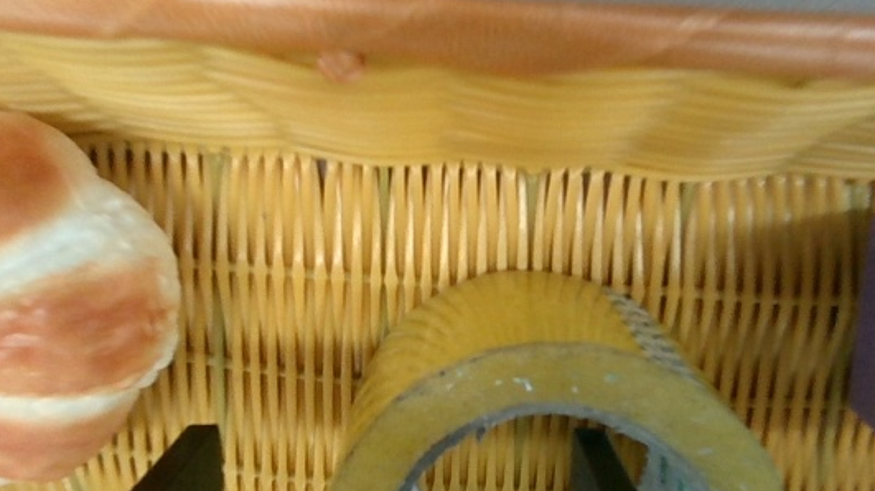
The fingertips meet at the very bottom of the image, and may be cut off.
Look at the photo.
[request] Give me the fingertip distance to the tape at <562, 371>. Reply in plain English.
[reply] That's about 5.6 centimetres.
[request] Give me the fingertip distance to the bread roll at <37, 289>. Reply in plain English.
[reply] That's about 9.4 centimetres.
